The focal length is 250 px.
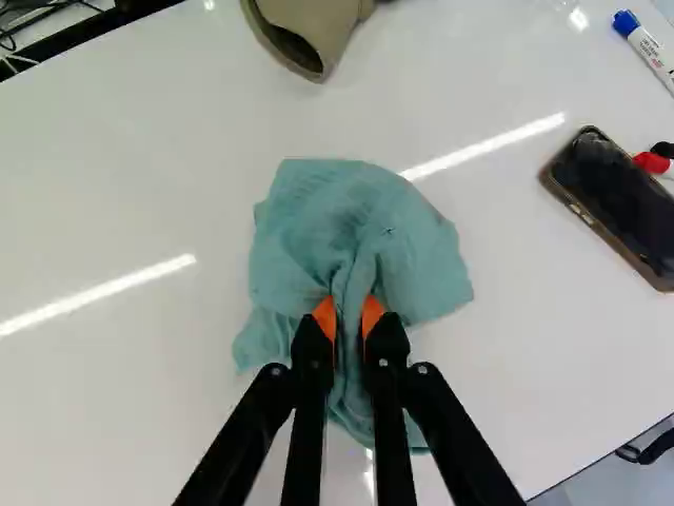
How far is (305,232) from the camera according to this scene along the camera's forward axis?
17.7 cm

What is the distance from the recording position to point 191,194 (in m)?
0.241

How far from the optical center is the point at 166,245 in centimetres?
23.2

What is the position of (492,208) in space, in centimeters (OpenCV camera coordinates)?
(13.7, -5.1, 23.6)

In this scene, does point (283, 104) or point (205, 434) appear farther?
point (283, 104)

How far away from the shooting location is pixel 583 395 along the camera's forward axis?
206 mm

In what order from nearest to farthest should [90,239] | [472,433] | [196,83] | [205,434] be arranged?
[472,433]
[205,434]
[90,239]
[196,83]

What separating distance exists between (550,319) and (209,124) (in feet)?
1.219

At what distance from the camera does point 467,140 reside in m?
0.249

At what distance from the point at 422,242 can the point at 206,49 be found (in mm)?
319

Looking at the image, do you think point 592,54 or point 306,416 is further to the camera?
point 592,54

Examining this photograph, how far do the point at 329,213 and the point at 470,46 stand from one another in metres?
0.264

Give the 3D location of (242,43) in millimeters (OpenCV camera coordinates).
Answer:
(-114, -239, 272)

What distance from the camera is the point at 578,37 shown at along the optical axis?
27.1 cm

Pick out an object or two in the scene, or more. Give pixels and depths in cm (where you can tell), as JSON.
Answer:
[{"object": "beige cap", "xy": [311, 33], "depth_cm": 23.0}, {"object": "green towel", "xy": [364, 227]}]

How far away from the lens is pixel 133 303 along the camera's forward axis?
222 mm

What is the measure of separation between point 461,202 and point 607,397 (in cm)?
20.7

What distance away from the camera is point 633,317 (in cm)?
21.6
